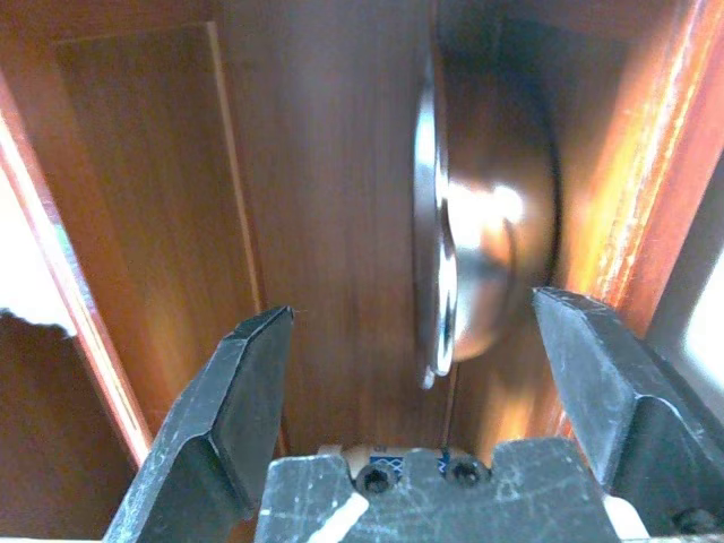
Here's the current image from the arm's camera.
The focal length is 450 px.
* **the surface at [373, 479] range from camera:** 7 cm.
* **the surface at [308, 497] range from camera:** 6 cm.
* **the surface at [647, 432] range from camera:** 7 cm.
* **the surface at [668, 251] range from camera:** 10 cm.
* **the surface at [196, 445] range from camera:** 7 cm.
